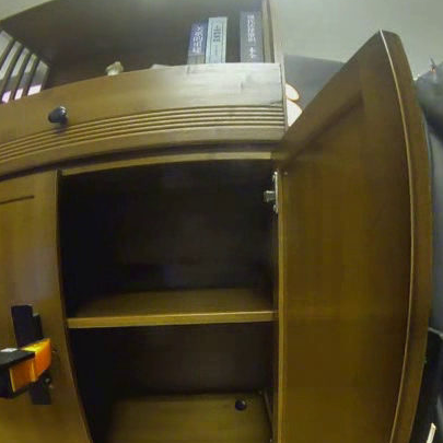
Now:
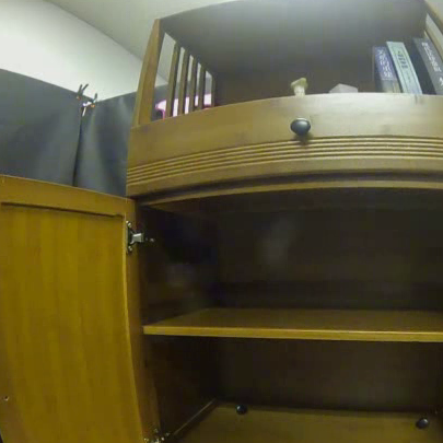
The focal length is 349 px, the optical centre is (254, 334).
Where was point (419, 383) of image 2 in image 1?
[235, 363]
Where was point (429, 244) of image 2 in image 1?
[230, 220]
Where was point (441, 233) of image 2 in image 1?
[243, 208]
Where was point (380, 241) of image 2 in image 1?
[178, 221]
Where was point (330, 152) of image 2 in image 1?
[82, 138]
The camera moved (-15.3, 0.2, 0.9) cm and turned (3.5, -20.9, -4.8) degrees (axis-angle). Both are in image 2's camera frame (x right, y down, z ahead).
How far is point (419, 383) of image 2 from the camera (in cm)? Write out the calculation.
Same point in image 1: (235, 363)
Lens distortion: too large to triangulate
Depth ≈ 74.9 cm
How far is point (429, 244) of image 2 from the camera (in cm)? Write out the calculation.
Same point in image 1: (230, 220)
Lens distortion: too large to triangulate
Depth ≈ 66.3 cm
